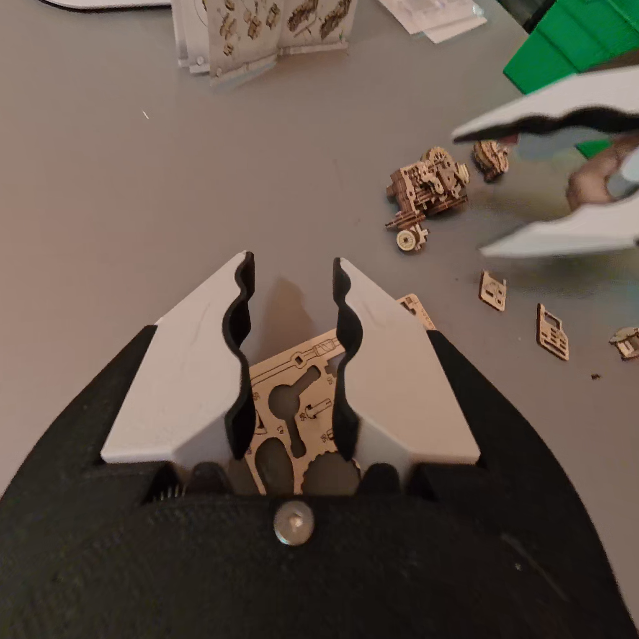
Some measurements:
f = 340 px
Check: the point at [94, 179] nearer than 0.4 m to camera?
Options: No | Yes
Yes
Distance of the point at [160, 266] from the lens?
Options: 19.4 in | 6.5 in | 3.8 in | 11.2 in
6.5 in
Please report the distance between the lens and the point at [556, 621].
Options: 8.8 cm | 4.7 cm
4.7 cm
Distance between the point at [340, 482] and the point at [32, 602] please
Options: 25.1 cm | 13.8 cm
13.8 cm
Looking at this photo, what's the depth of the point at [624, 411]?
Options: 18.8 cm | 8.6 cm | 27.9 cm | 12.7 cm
27.9 cm
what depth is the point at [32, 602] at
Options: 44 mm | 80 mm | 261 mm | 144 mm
44 mm
